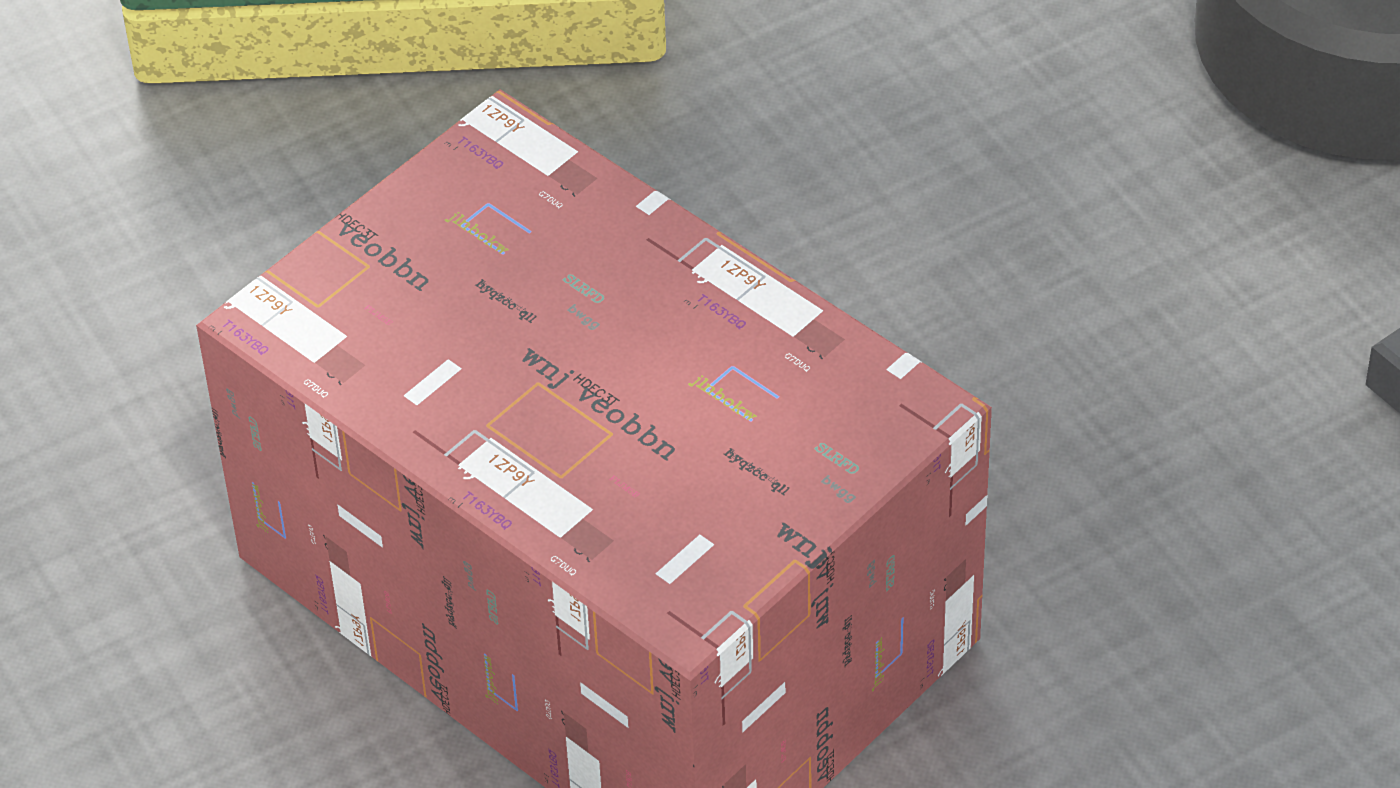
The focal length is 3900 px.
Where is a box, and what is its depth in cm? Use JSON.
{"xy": [598, 471], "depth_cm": 65.1}
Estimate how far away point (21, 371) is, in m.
0.757
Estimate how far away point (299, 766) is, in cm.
69.5
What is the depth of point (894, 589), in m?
0.667
